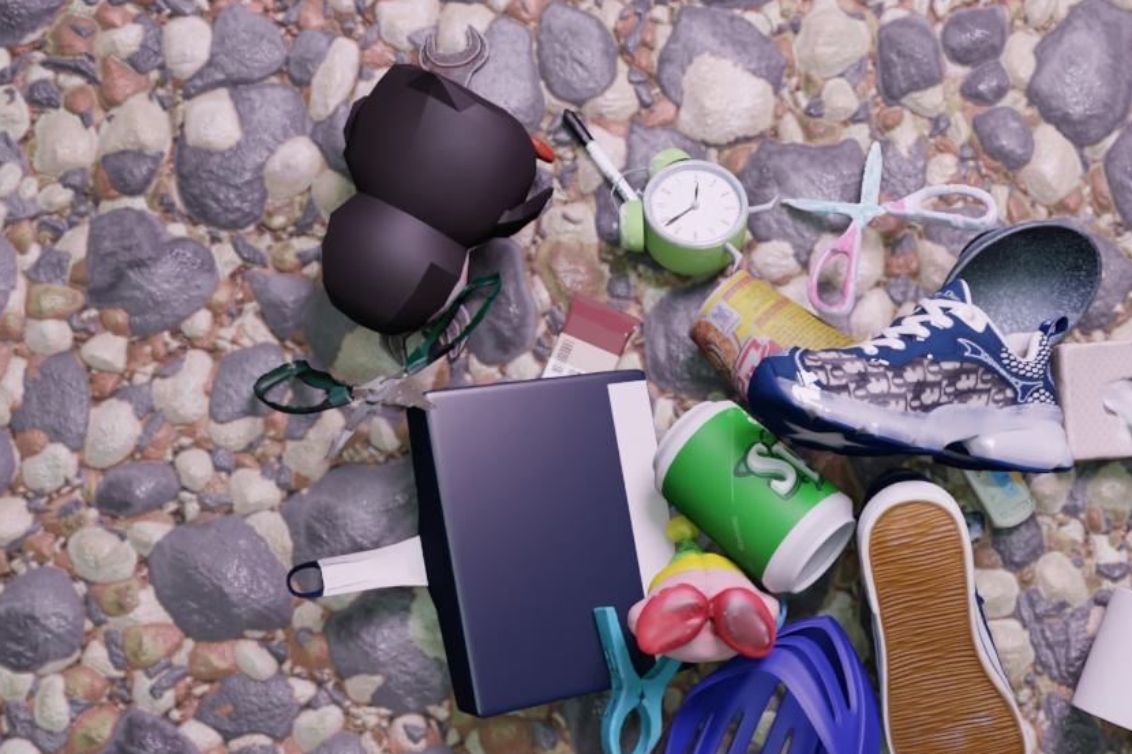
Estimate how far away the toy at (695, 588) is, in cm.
90.2
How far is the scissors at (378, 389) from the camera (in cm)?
93.2
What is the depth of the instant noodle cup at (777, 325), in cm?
94.6
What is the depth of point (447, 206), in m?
0.83
